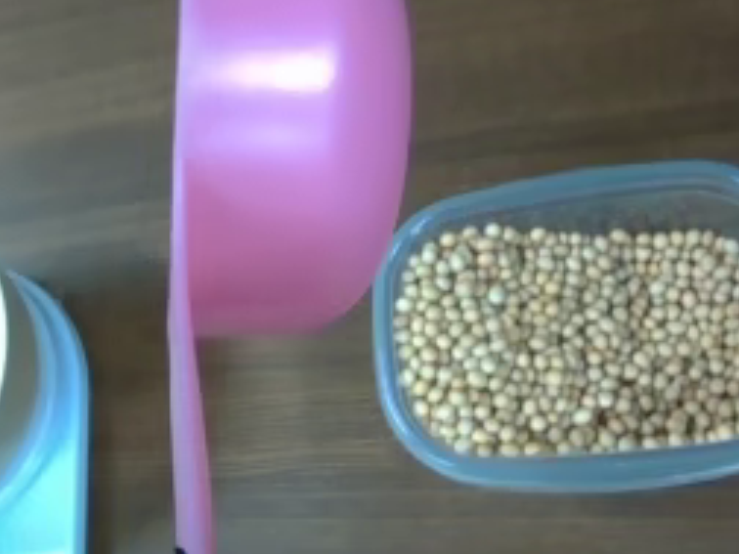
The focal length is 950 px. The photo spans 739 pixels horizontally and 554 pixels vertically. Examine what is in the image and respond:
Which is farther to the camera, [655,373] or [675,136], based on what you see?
[675,136]

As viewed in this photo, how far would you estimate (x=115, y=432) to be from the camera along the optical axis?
18.68 inches

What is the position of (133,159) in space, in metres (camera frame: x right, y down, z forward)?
(-0.134, -0.067, 0.525)

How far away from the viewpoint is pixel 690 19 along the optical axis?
48.1 cm

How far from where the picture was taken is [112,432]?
475 millimetres

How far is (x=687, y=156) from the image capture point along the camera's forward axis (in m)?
0.460

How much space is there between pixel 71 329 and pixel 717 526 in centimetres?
30.9

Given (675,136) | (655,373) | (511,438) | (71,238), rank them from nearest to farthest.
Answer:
1. (511,438)
2. (655,373)
3. (675,136)
4. (71,238)

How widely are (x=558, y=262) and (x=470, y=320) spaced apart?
49 mm

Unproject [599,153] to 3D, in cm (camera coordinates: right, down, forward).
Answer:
(10.6, -5.8, 46.9)

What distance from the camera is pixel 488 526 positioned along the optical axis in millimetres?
426

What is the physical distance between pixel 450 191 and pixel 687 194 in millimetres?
123

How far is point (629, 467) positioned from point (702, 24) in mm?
234

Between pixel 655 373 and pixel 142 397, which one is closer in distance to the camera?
pixel 655 373

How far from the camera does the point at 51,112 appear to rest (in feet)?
1.799

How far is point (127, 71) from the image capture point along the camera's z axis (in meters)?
0.545

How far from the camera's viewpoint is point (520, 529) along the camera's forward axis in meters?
0.423

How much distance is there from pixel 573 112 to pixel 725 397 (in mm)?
157

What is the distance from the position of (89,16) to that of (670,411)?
0.398 meters

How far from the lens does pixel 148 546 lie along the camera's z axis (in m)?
0.452

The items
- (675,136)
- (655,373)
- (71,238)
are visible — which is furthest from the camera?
(71,238)

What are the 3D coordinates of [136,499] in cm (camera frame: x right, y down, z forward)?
(-11.6, 11.0, 46.0)
